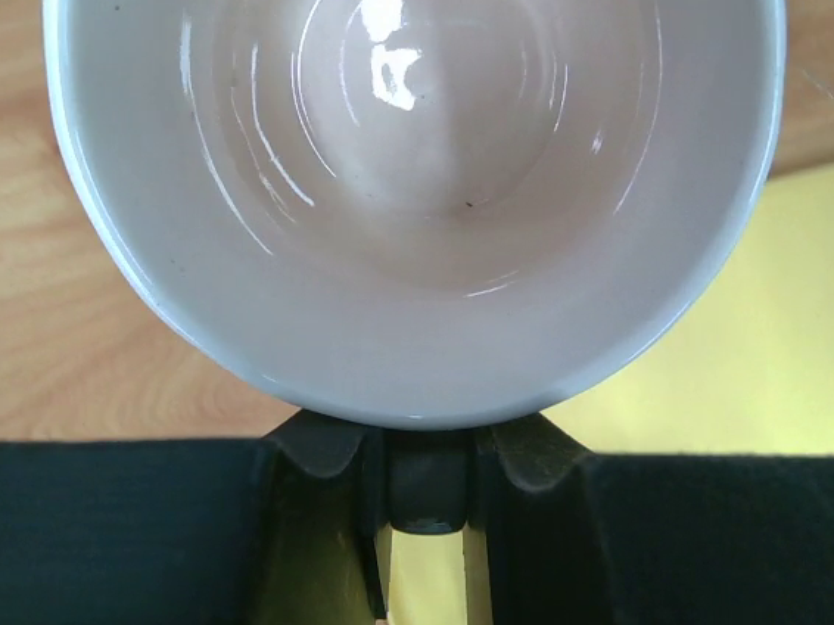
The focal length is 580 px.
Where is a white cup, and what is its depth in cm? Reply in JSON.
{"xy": [419, 168], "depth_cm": 13.6}
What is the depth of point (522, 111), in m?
0.132
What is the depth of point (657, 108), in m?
0.103
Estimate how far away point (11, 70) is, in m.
0.243
